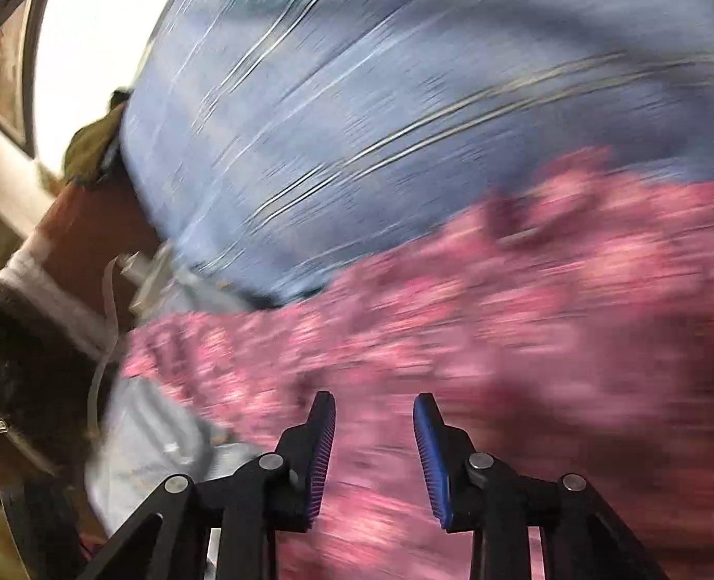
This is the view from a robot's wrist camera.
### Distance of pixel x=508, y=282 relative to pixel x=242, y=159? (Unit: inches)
About 13.1 in.

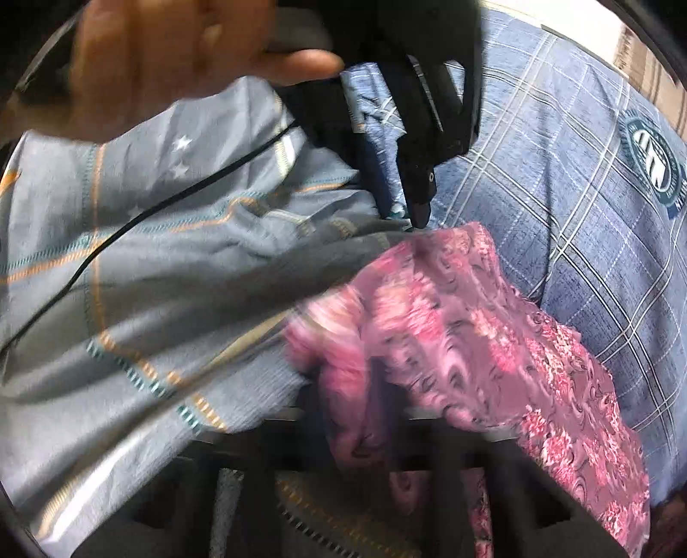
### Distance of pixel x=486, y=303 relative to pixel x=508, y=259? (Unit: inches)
About 5.0 in.

